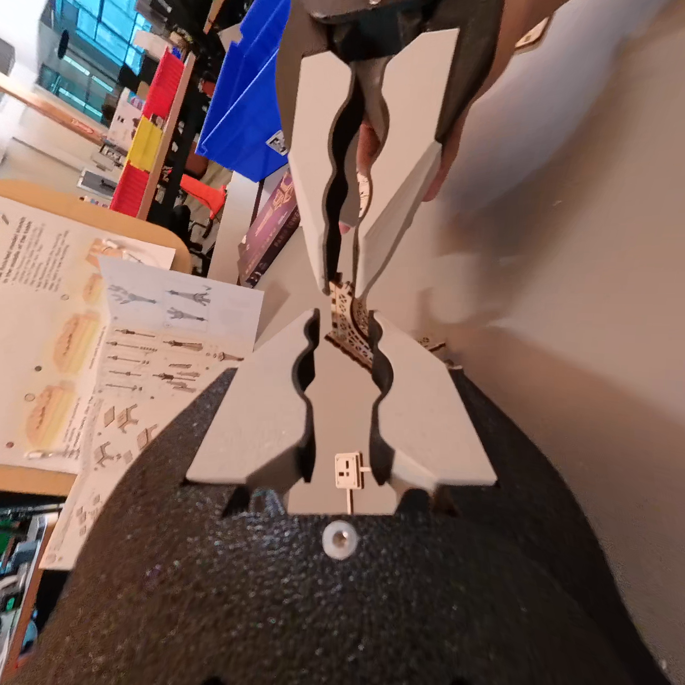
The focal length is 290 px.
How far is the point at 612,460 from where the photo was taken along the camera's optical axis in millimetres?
127

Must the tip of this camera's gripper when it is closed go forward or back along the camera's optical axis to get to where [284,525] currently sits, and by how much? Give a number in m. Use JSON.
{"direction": "back", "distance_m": 0.101}

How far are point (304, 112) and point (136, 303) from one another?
30.0 cm

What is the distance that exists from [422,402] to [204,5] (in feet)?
12.723

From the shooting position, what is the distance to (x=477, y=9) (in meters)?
0.103

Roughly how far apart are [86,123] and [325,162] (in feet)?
24.034

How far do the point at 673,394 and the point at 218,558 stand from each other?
0.570 ft

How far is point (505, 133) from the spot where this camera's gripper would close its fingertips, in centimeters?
18.2

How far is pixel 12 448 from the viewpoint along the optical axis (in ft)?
1.046

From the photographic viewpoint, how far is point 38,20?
4036mm

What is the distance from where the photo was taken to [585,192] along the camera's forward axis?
0.159 meters

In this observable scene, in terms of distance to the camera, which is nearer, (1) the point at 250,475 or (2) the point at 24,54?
(1) the point at 250,475

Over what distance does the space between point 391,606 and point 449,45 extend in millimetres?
165

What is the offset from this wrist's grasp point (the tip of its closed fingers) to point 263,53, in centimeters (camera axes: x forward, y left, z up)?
(32.7, 13.1, 46.8)

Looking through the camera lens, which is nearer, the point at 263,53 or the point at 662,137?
the point at 662,137

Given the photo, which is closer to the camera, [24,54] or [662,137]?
[662,137]

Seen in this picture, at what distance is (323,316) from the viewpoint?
0.295 metres

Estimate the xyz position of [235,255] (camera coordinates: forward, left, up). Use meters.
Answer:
(0.511, 0.191, 0.154)

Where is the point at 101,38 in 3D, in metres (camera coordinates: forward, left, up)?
(4.221, 3.535, 4.462)

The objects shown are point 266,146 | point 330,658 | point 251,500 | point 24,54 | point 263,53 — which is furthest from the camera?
point 24,54

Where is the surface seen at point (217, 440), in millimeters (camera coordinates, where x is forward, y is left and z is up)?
(71, 31, -24)

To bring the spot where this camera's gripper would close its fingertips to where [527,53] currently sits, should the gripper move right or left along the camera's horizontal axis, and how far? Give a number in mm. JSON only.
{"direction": "right", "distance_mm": 132}

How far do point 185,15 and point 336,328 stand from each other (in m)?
3.805

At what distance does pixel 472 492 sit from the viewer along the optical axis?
2.42 inches

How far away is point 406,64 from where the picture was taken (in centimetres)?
11.1

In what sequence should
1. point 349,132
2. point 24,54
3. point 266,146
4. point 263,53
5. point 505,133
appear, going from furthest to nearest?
1. point 24,54
2. point 263,53
3. point 266,146
4. point 505,133
5. point 349,132

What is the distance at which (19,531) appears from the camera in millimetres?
1737
